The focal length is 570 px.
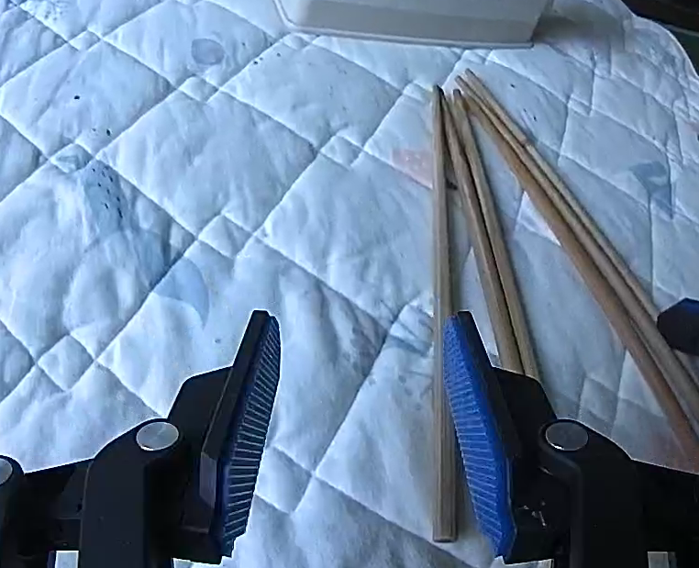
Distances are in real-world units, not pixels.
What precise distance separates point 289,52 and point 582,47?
260 millimetres

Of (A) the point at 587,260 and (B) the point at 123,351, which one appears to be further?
(A) the point at 587,260

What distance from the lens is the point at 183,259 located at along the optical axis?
0.663ft

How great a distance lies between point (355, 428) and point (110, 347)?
8.3 centimetres

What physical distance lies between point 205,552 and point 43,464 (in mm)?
102

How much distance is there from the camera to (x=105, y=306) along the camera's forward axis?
7.17 inches

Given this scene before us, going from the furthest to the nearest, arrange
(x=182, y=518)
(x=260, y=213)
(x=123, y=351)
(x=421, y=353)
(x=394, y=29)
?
(x=394, y=29), (x=260, y=213), (x=421, y=353), (x=123, y=351), (x=182, y=518)

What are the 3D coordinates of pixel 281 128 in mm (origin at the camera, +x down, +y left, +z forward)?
(-72, 32, 257)

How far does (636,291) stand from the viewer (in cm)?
24.6

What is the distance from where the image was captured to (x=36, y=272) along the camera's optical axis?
0.182 metres

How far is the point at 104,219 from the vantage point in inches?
7.96

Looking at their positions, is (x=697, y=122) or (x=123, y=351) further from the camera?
(x=697, y=122)

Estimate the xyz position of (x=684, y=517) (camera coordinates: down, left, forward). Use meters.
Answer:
(0.037, -0.048, 0.068)

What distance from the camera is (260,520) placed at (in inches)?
6.06

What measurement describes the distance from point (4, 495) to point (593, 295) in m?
0.234

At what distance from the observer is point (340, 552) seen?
153 mm

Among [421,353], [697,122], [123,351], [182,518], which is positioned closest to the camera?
[182,518]

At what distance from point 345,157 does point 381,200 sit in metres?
0.030

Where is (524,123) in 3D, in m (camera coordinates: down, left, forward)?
(-0.092, -0.104, 0.313)

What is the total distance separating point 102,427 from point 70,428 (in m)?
0.010

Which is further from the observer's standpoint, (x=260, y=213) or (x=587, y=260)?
(x=587, y=260)

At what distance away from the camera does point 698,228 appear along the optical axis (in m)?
0.296

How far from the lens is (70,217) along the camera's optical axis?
0.653 feet
